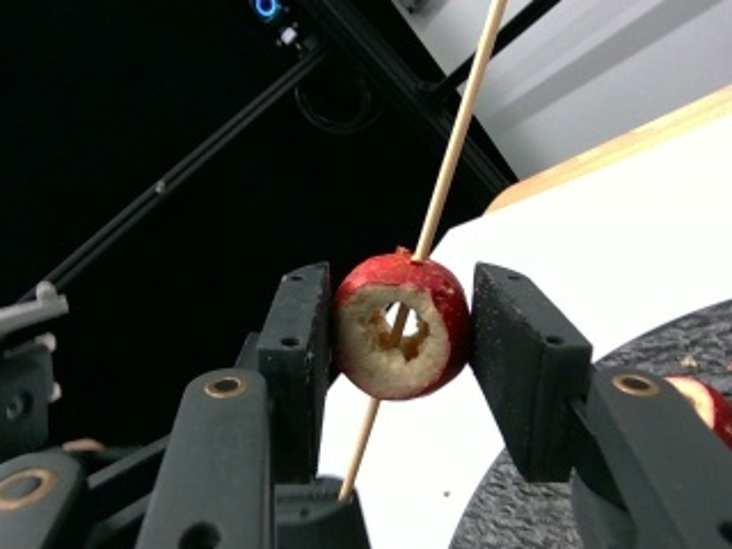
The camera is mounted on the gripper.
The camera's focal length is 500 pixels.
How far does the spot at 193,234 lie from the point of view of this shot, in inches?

The spot at 193,234 sits about 46.6 in away.

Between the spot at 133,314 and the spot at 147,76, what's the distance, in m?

Straight line: 0.568 m.

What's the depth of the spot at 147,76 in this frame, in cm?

Approximately 117.9 cm.

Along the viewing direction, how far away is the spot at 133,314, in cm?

I'd estimate 110.2 cm.

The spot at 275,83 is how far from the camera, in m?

About 1.322 m.

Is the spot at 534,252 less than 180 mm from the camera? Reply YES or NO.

NO

